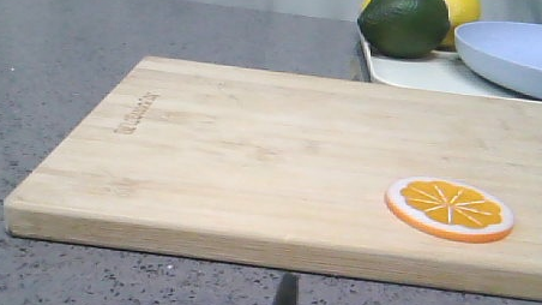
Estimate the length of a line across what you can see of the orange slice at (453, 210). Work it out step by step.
Physical size ≈ 5.7 cm
Endpoints: (388, 189), (510, 229)
Apparent size = √((510 - 388)² + (229 - 189)²) = 128 px
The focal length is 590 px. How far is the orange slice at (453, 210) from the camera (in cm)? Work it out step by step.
Distance from the camera = focal length · physical size / apparent size = 590 · 5.7 / 128 = 26.3 cm
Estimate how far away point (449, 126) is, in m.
0.381
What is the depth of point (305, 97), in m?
0.401
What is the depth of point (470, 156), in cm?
34.1
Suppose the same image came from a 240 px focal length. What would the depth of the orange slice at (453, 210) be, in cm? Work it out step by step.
Distance from the camera = focal length · physical size / apparent size = 240 · 5.7 / 128 = 10.7 cm
